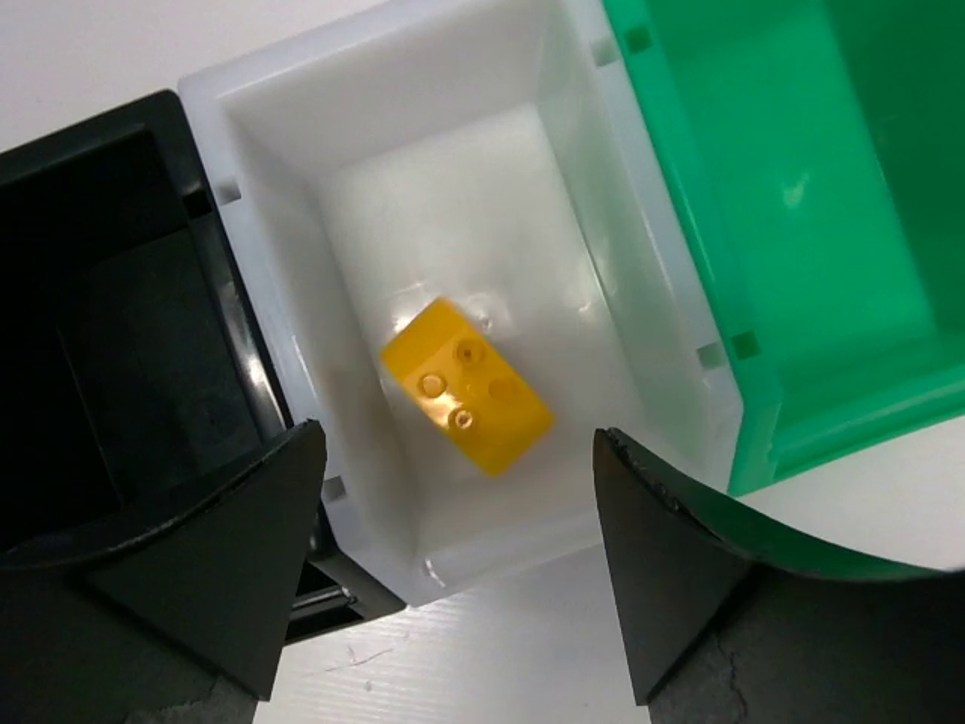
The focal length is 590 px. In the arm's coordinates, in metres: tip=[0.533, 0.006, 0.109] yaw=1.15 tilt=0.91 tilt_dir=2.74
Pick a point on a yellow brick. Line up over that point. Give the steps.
Yellow brick: pixel (444, 362)
Where the gripper would land: (472, 418)
Error right in the image ≈ -0.010 m
Error up in the image ≈ 0.021 m
Image right, in the arm's axes = (cos(yaw), sin(yaw)) = (cos(1.15), sin(1.15)) = (0.408, 0.913)
Image up, in the arm's axes = (-sin(yaw), cos(yaw)) = (-0.913, 0.408)
Move = error right × image right + error up × image up = -0.010 × (0.408, 0.913) + 0.021 × (-0.913, 0.408) = (-0.023, -0.001) m
New position = tip + move = (0.533, 0.006) + (-0.023, -0.001) = (0.510, 0.005) m
Distance to move = √((-0.023)² + (-0.001)²) = 0.023 m
Lined up before moving (within 0.02 m)? 0.023 ≥ 0.02, so no
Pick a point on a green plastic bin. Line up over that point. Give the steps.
Green plastic bin: pixel (805, 119)
Where the gripper would land: (472, 418)
Error right in the image ≈ 0.131 m
Error up in the image ≈ 0.119 m
Image right, in the arm's axes = (cos(yaw), sin(yaw)) = (cos(1.15), sin(1.15)) = (0.408, 0.913)
Image up, in the arm's axes = (-sin(yaw), cos(yaw)) = (-0.913, 0.408)
Move = error right × image right + error up × image up = 0.131 × (0.408, 0.913) + 0.119 × (-0.913, 0.408) = (-0.055, 0.168) m
New position = tip + move = (0.533, 0.006) + (-0.055, 0.168) = (0.478, 0.174) m
Distance to move = √((-0.055)² + 0.168²) = 0.177 m
Lined up before moving (within 0.02 m)? 0.177 ≥ 0.02, so no
